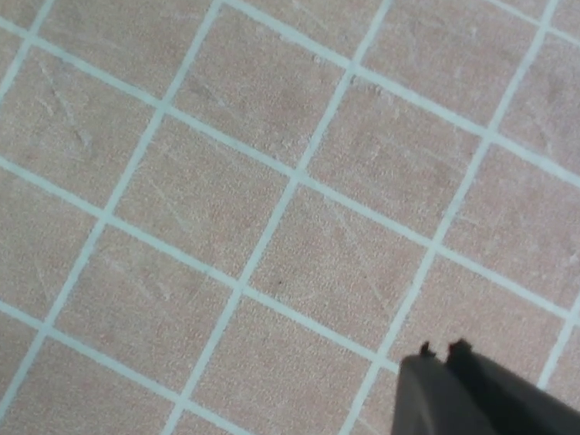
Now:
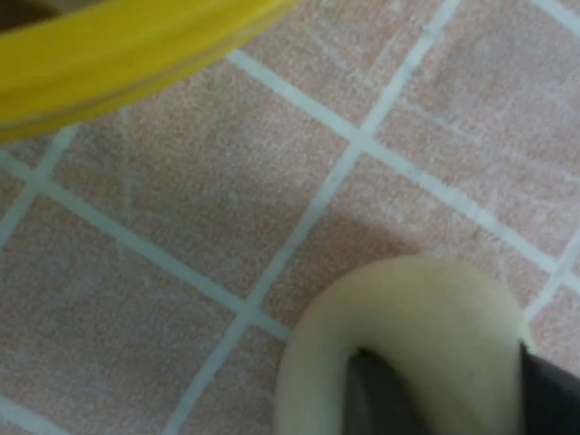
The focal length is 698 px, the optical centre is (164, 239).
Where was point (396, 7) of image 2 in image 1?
out of view
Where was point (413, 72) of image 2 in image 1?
out of view
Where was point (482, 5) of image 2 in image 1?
out of view
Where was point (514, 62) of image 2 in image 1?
out of view
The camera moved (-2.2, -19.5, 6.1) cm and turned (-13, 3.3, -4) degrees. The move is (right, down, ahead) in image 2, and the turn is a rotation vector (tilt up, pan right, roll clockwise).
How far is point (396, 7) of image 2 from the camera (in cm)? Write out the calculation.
Same point in image 1: out of view, so can't triangulate
Depth ≈ 13.3 cm
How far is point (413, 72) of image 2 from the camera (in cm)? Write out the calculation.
Same point in image 1: out of view, so can't triangulate
Depth ≈ 13.5 cm
